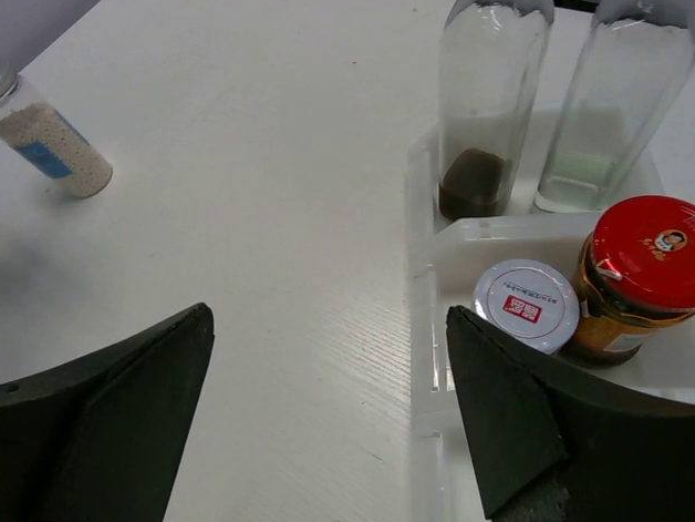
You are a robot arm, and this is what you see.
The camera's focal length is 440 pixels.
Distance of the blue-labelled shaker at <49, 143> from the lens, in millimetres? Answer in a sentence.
It's about 444 mm away.

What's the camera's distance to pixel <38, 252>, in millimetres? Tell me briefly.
Maybe 483 mm.

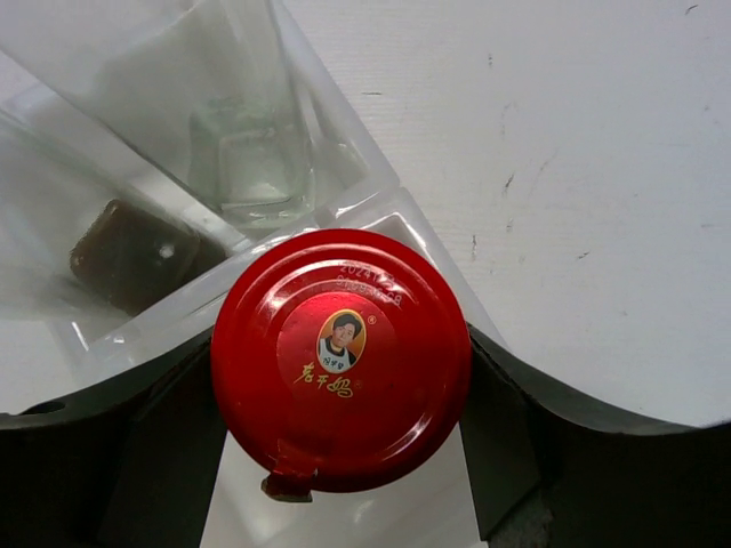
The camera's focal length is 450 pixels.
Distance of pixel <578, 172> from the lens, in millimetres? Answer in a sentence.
It's about 265 mm away.

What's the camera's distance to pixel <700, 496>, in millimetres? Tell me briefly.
Maybe 44 mm.

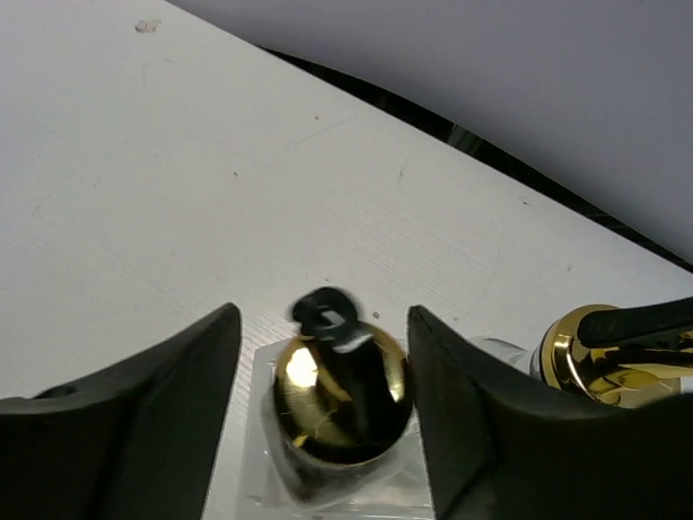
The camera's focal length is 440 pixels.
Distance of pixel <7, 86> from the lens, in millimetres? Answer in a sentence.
It's about 497 mm away.

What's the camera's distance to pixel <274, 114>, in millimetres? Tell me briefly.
Maybe 499 mm.

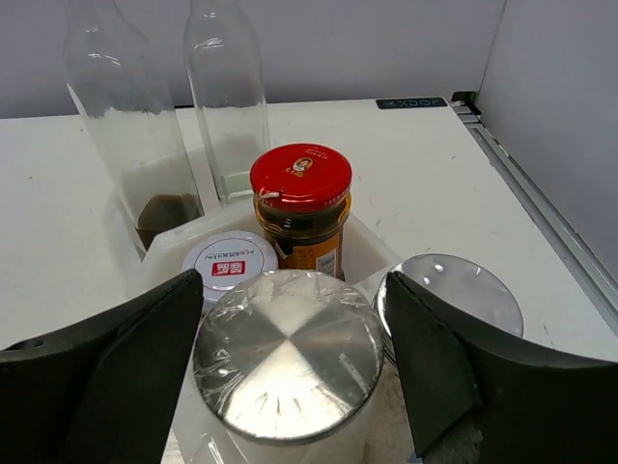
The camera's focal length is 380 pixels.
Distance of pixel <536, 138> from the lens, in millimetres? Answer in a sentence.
It's about 496 mm away.

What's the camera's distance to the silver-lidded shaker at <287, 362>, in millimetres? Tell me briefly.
Maybe 120 mm.

